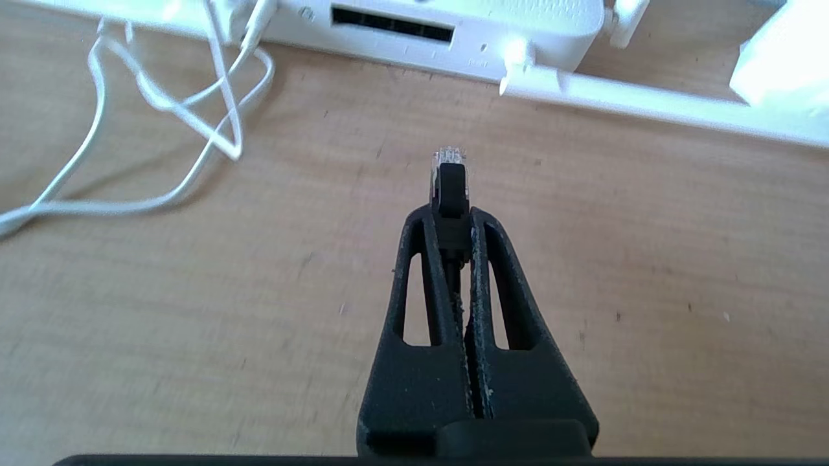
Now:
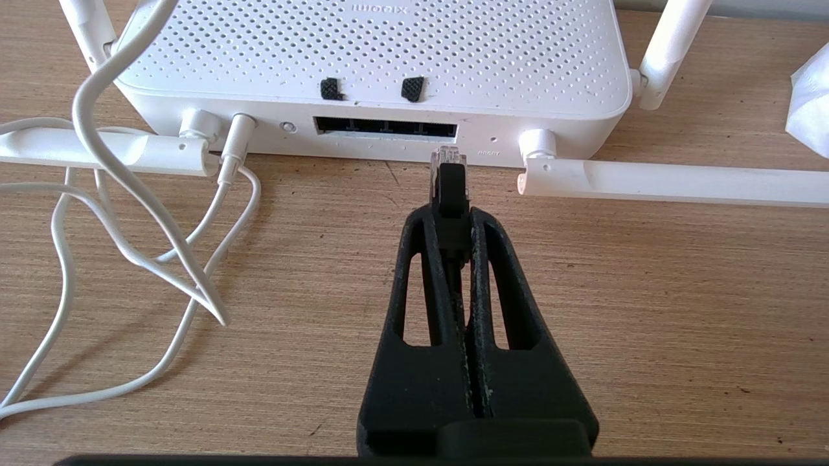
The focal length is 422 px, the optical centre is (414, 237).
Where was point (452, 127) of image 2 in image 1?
[449, 32]
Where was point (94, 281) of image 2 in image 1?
[119, 125]
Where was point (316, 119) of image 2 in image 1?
[332, 9]
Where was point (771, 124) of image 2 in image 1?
[718, 80]
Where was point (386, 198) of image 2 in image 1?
[386, 91]
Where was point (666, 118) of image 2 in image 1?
[632, 63]
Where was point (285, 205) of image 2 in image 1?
[296, 85]
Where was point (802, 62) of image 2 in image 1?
[750, 35]
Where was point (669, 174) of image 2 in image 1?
[626, 90]
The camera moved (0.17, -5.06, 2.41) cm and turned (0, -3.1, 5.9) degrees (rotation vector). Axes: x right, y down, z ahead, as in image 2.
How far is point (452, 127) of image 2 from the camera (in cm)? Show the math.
In image 1: (449, 32)
Lens distortion: small
Without the rotation = (449, 32) rotated by (0, 3.1, -5.9) degrees = (451, 27)
Parallax in y = 27 - 127 = -100 px
Pixels from centre = 27 - 237 = -210 px
Depth = (focal length × move down - pixels from centre × move ahead) / parallax = (422 × (-5.06) - (-210) × 2.41) / (-100) = (-2135.32 - (-506.1)) / (-100) = -1629.22 / (-100) = 16.3 cm
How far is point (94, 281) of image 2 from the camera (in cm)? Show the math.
In image 1: (119, 125)
Lens distortion: small
Without the rotation = (119, 125) rotated by (0, 3.1, -5.9) degrees = (142, 158)
Parallax in y = 158 - 281 = -123 px
Pixels from centre = 158 - 237 = -79 px
Depth = (focal length × move down - pixels from centre × move ahead) / parallax = (422 × (-5.06) - (-79) × 2.41) / (-123) = (-2135.32 - (-190.39)) / (-123) = -1944.93 / (-123) = 15.8 cm
